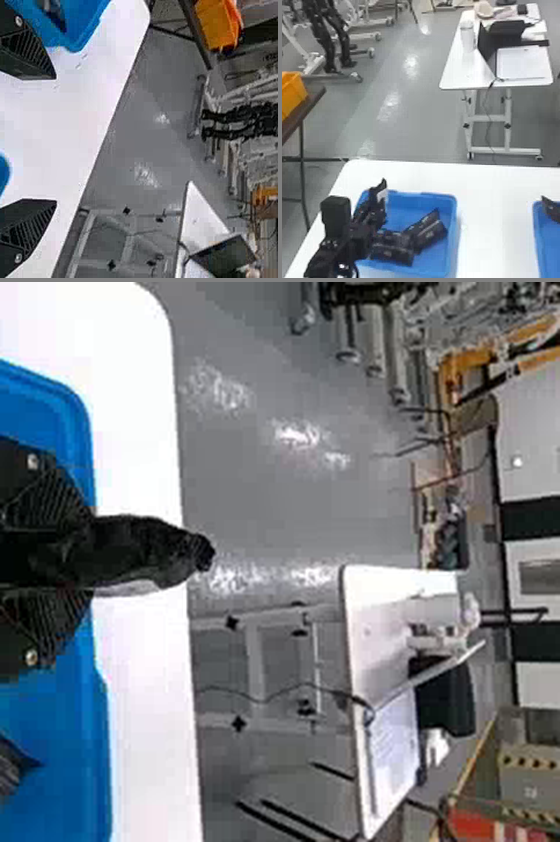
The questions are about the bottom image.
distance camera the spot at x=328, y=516 about 287.7 centimetres
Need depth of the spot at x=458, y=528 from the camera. about 554.9 centimetres
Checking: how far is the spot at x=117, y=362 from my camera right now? about 47.9 centimetres
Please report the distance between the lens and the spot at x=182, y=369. about 182.2 centimetres
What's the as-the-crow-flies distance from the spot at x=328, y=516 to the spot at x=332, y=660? about 80.4 centimetres
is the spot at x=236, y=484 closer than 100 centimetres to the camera no
